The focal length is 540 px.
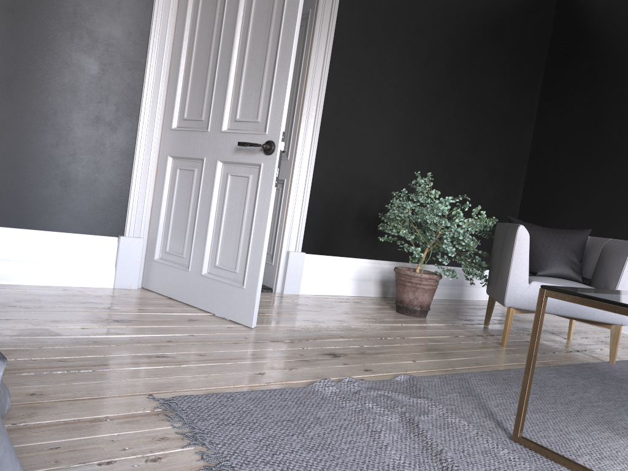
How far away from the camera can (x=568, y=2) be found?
5.67 m

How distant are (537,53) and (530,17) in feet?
1.23

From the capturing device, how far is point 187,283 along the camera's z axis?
3332 millimetres

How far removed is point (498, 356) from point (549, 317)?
2.34 meters

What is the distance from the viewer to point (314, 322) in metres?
3.40

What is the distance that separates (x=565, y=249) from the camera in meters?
3.76

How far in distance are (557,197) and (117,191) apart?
4325mm

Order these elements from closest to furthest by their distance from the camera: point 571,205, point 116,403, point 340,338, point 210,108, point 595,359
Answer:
point 116,403 < point 340,338 < point 210,108 < point 595,359 < point 571,205

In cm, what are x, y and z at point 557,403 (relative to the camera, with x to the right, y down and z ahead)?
(110, 71, 245)

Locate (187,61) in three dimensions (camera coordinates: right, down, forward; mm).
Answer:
(-800, -1172, 3450)

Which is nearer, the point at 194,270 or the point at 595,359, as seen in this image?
the point at 194,270

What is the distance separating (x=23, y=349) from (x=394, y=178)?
135 inches

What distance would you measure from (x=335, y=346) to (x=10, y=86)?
2.31 metres

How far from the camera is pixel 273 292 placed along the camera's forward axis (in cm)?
425

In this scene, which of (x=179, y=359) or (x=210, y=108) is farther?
(x=210, y=108)

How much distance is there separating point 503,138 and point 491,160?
28cm

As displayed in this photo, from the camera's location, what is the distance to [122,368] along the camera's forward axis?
206 cm

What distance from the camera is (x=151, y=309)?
307cm

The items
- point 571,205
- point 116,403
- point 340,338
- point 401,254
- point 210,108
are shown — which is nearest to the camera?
point 116,403

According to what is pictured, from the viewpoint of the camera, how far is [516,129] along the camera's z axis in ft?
18.7

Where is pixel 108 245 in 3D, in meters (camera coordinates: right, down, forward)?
(-1.31, -0.01, 3.46)

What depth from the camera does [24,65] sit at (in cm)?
307

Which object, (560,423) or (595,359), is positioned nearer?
(560,423)
